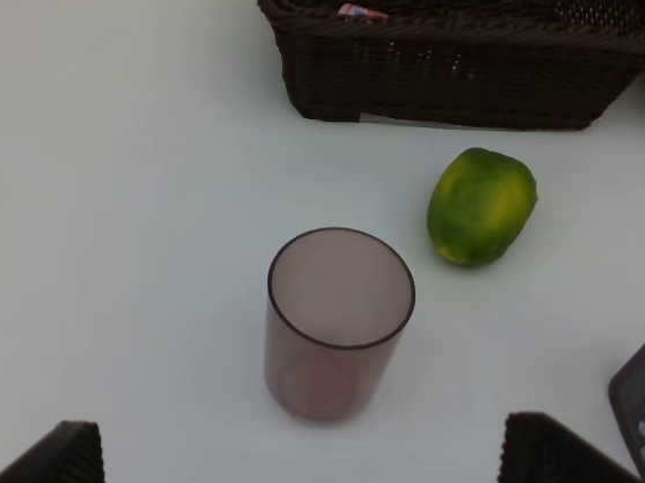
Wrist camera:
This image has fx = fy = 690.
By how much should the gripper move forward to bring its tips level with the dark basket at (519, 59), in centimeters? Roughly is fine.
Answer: 39 cm.
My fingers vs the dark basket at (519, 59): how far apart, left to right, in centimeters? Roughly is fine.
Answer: Right by 16 cm.
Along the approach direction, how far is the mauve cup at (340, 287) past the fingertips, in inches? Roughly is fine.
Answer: 9 in.
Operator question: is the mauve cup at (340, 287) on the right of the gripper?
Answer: Yes.
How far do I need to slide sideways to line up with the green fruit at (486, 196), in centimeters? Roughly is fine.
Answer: Right by 12 cm.
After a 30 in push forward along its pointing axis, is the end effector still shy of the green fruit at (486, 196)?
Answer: No.
